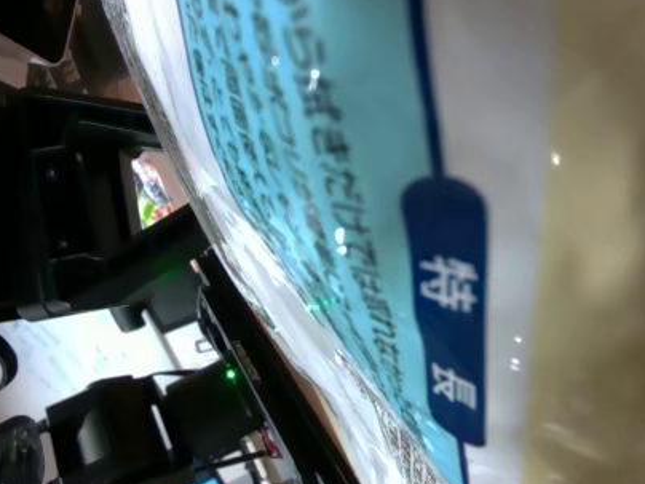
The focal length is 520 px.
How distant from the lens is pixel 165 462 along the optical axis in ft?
1.120

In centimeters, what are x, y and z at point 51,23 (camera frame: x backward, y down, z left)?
(-17.3, -7.5, 9.3)

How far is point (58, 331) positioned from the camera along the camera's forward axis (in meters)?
2.748

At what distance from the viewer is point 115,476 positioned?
1.035 ft

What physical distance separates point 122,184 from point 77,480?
0.243 m

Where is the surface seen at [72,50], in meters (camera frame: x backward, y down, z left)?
(-0.442, -0.168, 0.219)

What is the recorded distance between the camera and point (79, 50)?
1.460 ft

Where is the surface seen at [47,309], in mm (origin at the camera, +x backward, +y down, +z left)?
(-137, 18, 76)

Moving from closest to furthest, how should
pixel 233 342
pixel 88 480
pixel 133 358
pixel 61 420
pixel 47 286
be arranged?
pixel 47 286 < pixel 88 480 < pixel 61 420 < pixel 233 342 < pixel 133 358

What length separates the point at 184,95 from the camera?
0.295 feet

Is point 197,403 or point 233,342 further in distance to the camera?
point 233,342

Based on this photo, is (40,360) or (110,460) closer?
(110,460)

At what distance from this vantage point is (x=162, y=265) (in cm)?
14.8

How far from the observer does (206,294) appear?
0.456 m

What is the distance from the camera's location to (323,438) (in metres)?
0.326

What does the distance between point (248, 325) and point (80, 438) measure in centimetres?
14.5

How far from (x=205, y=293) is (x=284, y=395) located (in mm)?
143

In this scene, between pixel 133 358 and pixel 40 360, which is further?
pixel 133 358

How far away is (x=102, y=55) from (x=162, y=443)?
13.29 inches

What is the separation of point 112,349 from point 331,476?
2.879 meters

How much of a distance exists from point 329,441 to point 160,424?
0.409 ft

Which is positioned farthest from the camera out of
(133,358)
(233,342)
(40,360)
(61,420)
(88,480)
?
(133,358)

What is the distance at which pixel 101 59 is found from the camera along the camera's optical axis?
1.505 ft
